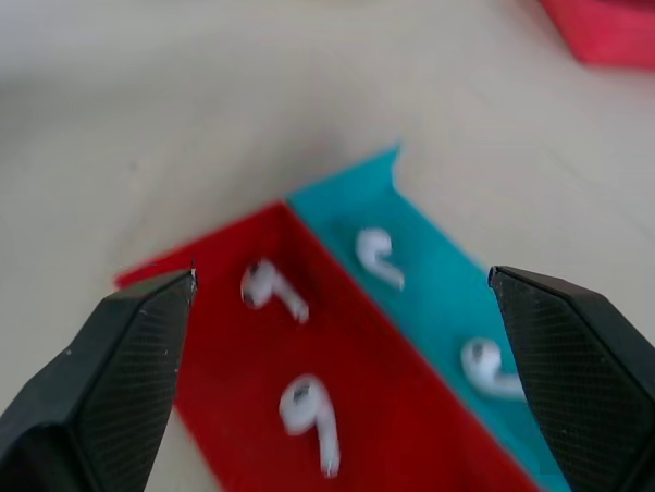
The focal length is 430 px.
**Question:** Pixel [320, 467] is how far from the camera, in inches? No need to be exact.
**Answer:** Approx. 6 inches

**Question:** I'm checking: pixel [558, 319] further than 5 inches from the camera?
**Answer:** No

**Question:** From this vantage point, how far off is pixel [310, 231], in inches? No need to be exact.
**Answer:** Approx. 7 inches

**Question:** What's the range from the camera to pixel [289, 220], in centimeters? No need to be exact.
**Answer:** Approx. 18 centimeters

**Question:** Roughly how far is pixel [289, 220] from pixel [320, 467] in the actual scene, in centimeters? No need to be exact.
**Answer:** Approx. 10 centimeters

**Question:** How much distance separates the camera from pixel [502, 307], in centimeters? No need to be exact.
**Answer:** Approx. 10 centimeters

